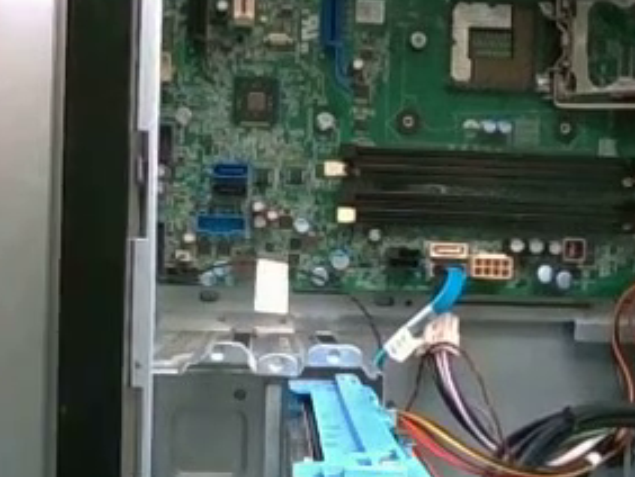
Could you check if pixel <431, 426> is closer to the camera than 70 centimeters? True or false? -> true
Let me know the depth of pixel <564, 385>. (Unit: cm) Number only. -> 44.0
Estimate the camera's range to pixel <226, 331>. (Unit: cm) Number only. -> 39.7
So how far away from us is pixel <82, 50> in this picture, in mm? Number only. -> 258
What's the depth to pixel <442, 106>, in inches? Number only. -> 16.7
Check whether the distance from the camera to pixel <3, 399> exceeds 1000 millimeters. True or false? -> false
